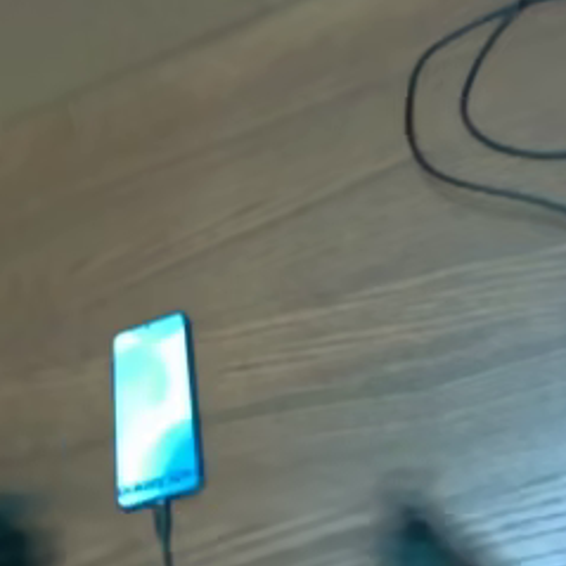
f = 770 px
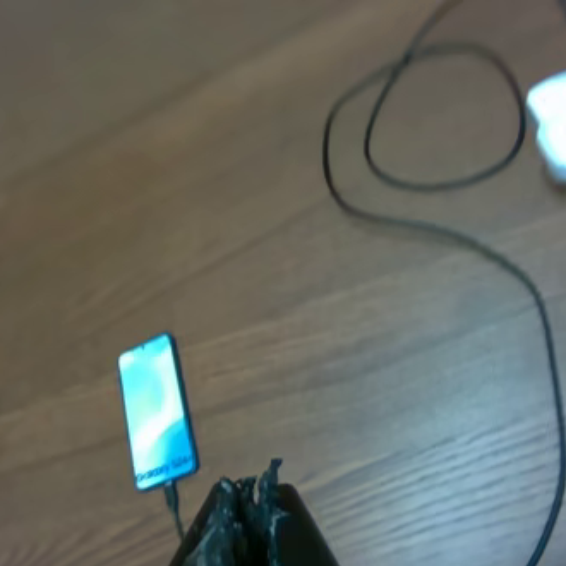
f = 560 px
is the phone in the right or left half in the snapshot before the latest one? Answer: left
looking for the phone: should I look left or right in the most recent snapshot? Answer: left
